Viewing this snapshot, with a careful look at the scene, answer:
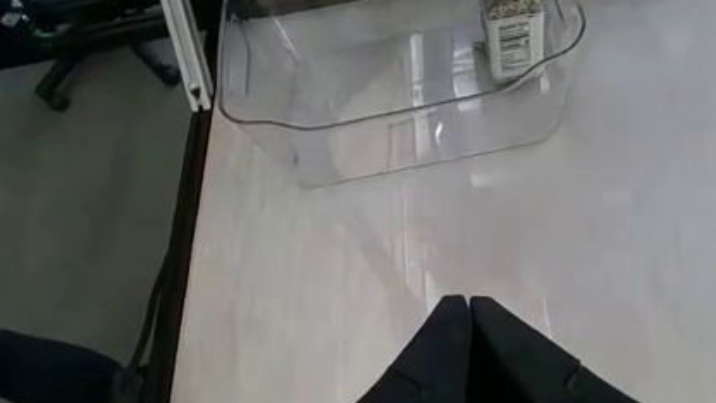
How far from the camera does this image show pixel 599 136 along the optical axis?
0.427 meters

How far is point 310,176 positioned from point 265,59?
0.147 metres

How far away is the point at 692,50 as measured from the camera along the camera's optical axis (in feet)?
1.447

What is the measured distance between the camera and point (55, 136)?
5.958 ft

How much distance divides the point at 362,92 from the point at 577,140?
0.196 meters

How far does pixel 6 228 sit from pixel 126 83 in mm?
545

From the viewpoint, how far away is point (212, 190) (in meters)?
0.508

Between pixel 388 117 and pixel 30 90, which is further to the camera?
pixel 30 90

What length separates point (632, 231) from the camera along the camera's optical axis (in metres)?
0.384

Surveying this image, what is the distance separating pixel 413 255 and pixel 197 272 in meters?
0.181

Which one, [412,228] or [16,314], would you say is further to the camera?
[16,314]

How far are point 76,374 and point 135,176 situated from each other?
631 mm

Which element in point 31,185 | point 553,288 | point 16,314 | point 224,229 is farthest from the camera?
point 31,185

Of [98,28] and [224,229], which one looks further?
[98,28]

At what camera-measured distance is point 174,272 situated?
1.553 ft

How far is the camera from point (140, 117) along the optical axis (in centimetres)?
175.0

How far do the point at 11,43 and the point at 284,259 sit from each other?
418 millimetres

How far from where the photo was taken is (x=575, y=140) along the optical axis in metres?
0.432

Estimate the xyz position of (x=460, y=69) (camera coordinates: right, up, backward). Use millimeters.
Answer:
(93, 117, -497)

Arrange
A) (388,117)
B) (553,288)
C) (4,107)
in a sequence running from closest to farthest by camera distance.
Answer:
(553,288), (388,117), (4,107)

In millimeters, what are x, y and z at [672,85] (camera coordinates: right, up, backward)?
(255, 95, -431)

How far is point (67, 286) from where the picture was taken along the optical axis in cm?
151.9

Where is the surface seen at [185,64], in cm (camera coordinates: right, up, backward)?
(-15.9, 12.7, -54.6)
